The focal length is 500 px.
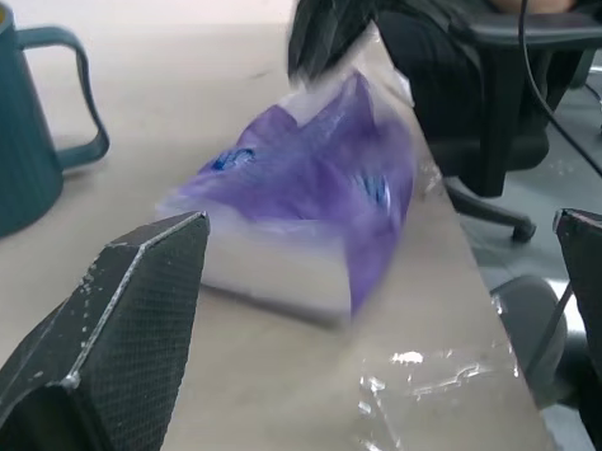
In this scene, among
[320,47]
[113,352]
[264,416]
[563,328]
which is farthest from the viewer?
[563,328]

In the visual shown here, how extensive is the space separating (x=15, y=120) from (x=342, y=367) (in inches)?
7.03

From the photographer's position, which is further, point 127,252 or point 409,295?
point 409,295

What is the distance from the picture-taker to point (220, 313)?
0.209m

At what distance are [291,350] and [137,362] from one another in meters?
0.131

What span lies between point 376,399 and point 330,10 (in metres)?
0.165

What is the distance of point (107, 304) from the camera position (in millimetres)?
65

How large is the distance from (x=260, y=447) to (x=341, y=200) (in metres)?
0.097

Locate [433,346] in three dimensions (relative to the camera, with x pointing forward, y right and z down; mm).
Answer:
(199, 53, 48)

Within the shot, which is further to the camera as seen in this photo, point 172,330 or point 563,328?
point 563,328

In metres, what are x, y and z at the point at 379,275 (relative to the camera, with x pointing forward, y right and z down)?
(0.213, 0.034, 0.021)

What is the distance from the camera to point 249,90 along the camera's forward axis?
1.123ft

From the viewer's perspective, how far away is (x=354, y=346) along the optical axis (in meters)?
0.199

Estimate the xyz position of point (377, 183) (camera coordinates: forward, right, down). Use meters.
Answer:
(0.219, 0.034, -0.019)

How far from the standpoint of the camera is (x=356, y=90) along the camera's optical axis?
0.792 feet

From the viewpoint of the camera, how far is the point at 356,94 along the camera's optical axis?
0.240 meters

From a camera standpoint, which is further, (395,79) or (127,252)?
(395,79)

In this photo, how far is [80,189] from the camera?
267 mm

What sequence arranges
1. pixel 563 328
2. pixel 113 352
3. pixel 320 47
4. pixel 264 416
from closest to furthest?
pixel 113 352
pixel 264 416
pixel 320 47
pixel 563 328

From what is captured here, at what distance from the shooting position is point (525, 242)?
127.6 cm

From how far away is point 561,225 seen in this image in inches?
3.72

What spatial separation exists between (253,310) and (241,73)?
8.27 inches
